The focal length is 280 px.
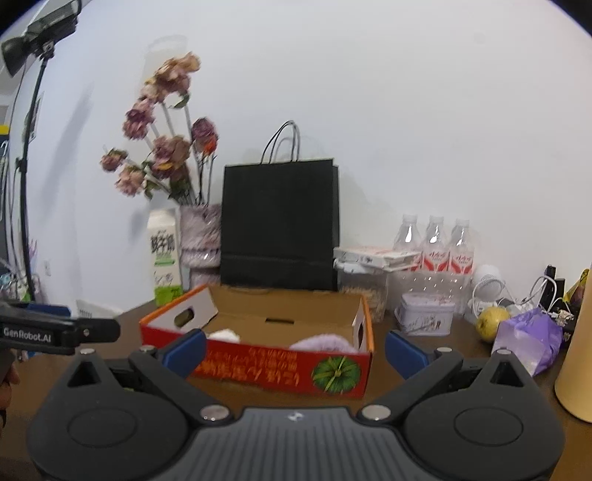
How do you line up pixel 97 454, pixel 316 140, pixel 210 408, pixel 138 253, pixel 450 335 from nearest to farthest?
pixel 97 454 → pixel 210 408 → pixel 450 335 → pixel 316 140 → pixel 138 253

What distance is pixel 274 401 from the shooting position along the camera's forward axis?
1.032ft

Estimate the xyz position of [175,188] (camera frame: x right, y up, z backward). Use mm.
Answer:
(-294, 191, -603)

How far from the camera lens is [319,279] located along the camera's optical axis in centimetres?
54.9

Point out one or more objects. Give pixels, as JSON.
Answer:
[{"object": "tan cylinder", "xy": [577, 355]}]

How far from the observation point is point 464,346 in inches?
16.84

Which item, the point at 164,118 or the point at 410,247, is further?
the point at 164,118

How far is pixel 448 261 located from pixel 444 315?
0.13m

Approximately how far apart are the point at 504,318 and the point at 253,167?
23.09 inches

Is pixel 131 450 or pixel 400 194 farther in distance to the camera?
pixel 400 194

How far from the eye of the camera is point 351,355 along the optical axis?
0.30 meters

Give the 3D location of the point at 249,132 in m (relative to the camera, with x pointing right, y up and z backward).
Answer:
(-0.124, 0.349, -0.649)

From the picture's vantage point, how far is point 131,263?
33.95 inches

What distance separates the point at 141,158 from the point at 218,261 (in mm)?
510

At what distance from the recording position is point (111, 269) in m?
0.91

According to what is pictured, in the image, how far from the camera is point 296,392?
1.080ft

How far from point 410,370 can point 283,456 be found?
3.15 inches

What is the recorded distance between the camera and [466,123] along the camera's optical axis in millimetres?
493
